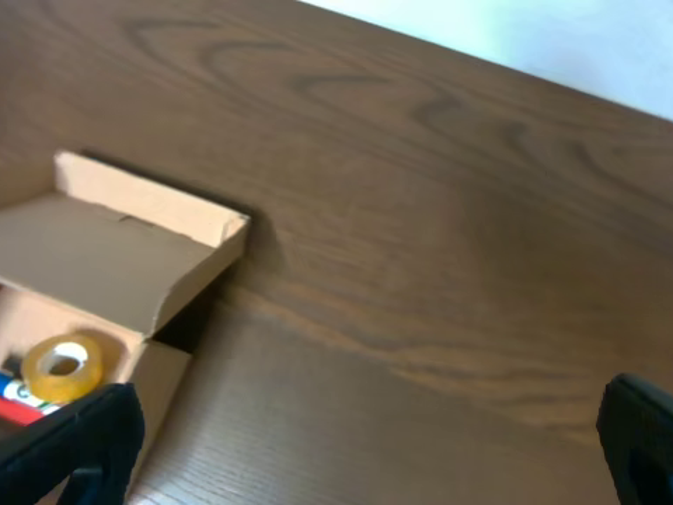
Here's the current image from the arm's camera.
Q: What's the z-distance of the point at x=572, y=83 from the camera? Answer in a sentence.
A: The point at x=572, y=83 has a depth from the camera of 475 millimeters.
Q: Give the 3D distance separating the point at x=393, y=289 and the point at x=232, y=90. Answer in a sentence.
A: The point at x=393, y=289 and the point at x=232, y=90 sit about 271 millimeters from each other.
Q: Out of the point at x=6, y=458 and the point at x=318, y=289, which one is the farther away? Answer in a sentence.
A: Between the point at x=6, y=458 and the point at x=318, y=289, the object deeper in the scene is the point at x=318, y=289.
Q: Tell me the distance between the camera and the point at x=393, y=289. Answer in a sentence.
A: Relative to the camera, the point at x=393, y=289 sits at a depth of 419 millimeters.
